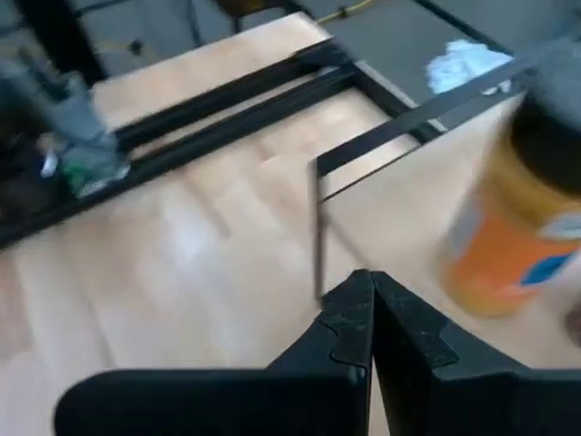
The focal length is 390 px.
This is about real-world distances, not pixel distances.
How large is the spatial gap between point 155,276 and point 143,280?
0.010 metres

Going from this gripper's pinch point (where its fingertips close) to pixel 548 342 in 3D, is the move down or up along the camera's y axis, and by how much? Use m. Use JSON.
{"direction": "down", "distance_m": 0.037}

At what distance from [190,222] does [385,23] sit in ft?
6.522

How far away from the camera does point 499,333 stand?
167mm

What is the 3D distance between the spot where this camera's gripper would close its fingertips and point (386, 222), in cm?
10.4

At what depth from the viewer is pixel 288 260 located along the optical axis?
0.362 metres

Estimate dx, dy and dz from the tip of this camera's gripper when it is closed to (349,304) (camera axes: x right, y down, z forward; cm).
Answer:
(-1.1, -0.1, -2.7)

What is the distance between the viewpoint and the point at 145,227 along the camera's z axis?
1.297 feet

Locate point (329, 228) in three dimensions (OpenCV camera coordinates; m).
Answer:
(0.022, 0.006, 0.214)

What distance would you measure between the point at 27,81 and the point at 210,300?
353 mm

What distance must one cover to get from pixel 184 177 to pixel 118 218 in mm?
76

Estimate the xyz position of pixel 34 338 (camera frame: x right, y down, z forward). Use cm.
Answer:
(-20.6, 9.8, 34.0)

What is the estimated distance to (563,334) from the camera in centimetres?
16.4

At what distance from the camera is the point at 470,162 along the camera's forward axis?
0.223 meters

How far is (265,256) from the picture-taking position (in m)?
0.367

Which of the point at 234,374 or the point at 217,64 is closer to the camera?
the point at 234,374

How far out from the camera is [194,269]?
0.365 metres

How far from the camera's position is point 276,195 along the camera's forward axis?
1.330 ft

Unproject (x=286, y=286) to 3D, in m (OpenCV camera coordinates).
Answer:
(-0.003, 0.060, 0.348)

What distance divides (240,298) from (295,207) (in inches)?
4.19

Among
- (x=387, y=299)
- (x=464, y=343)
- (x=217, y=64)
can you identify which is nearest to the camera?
(x=464, y=343)

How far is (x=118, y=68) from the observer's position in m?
1.893

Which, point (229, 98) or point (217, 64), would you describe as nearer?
point (229, 98)

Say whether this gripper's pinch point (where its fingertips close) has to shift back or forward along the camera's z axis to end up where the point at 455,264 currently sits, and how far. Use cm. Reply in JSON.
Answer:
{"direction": "forward", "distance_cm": 6.0}

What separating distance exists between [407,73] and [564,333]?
178.7 cm

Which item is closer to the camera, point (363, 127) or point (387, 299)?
point (387, 299)

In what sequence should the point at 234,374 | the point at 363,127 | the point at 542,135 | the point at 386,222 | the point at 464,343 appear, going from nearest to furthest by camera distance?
the point at 234,374 < the point at 464,343 < the point at 542,135 < the point at 386,222 < the point at 363,127
